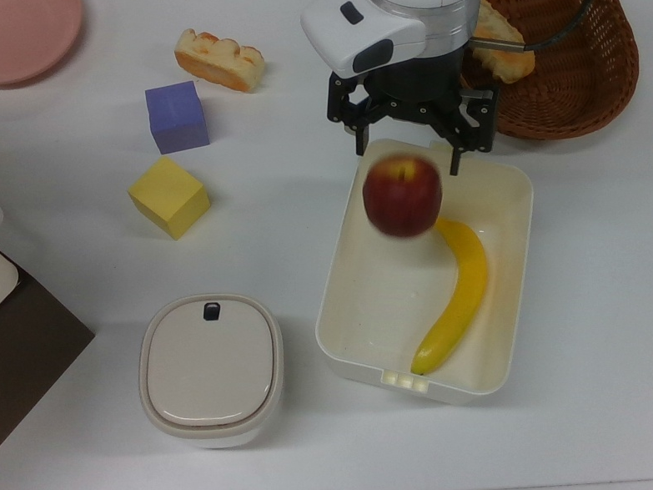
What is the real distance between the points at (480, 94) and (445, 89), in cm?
4.2
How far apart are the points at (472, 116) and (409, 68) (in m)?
0.09
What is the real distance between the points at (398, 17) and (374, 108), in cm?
13.9
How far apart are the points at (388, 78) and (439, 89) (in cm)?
4.2
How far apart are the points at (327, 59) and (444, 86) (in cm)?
10.9
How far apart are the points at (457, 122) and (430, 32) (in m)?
0.14
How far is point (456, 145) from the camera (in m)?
0.65
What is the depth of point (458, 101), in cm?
61.0
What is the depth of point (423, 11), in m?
0.50
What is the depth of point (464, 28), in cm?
53.0
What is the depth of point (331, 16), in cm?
52.5
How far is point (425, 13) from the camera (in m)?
0.50
